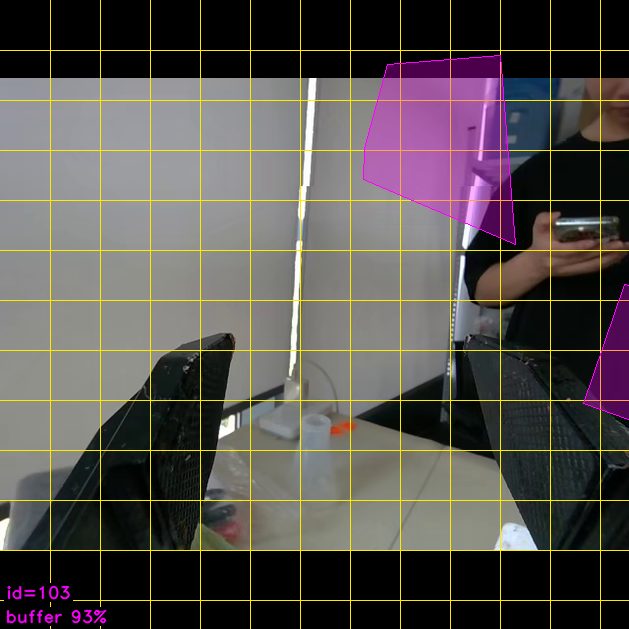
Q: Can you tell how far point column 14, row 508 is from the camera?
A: roughly 45.3 centimetres
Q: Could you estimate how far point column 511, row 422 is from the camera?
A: roughly 8.2 centimetres
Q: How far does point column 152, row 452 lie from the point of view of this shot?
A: roughly 6.1 centimetres
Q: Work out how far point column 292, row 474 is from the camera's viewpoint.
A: roughly 59.9 centimetres
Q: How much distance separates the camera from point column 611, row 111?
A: roughly 77.6 centimetres
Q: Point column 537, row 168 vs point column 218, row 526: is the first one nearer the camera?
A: no
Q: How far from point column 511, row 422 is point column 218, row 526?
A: roughly 50.7 centimetres
